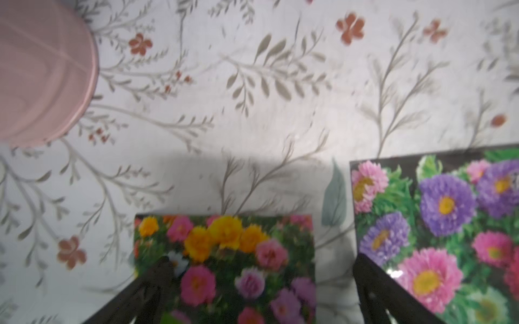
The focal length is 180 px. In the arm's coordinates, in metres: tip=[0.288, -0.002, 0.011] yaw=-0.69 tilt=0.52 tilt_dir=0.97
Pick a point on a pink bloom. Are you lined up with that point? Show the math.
Pink bloom: pixel (431, 277)
Going straight down, the gripper lands at: (260, 260)
Error right in the image ≈ 0.090 m
Error up in the image ≈ -0.006 m
Image right, in the arm's axes = (cos(yaw), sin(yaw)) = (cos(-0.69), sin(-0.69)) = (0.771, -0.637)
Image up, in the arm's axes = (-sin(yaw), cos(yaw)) = (0.637, 0.771)
Move = error right * image right + error up * image up = 0.090 * (0.771, -0.637) + (-0.006) * (0.637, 0.771) = (0.066, -0.062) m
Target = tip + move = (0.288, -0.002) + (0.066, -0.062) = (0.354, -0.064) m
Length of the move = sqrt(0.066^2 + (-0.062)^2) = 0.091 m
Lined up (within 0.02 m)? 0.091 >= 0.02, so no
